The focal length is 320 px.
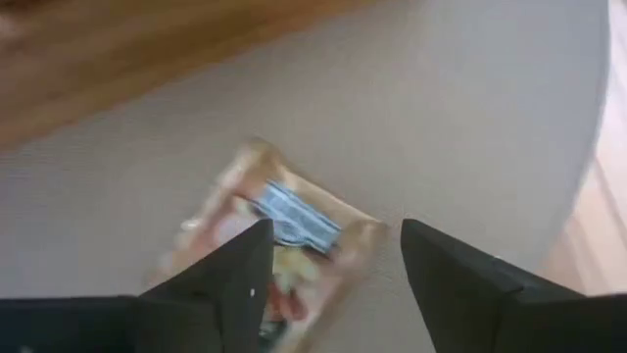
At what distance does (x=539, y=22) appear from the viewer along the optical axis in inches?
5.63

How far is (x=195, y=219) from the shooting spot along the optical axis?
4.95 inches

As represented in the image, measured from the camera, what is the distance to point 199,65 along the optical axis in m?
0.135

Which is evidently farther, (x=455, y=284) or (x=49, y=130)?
(x=49, y=130)

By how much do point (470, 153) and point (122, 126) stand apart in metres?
0.146

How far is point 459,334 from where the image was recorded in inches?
2.89

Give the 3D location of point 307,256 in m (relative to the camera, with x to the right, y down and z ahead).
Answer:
(-0.001, 0.029, 0.120)

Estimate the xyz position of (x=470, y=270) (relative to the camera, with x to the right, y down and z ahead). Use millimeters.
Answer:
(35, 20, 69)

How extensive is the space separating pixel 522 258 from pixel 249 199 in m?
0.112

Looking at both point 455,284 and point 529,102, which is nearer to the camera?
point 455,284

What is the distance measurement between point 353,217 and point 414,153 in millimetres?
38

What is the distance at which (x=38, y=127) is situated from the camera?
127 mm

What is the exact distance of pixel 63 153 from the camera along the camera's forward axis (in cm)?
12.9

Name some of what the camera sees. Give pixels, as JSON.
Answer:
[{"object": "pale tea sachet", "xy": [279, 249]}]

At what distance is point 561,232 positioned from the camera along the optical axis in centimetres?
12.9

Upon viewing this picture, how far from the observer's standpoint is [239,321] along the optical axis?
0.069 meters

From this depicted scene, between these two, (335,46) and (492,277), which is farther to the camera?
(335,46)

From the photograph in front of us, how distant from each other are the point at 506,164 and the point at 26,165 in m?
0.197
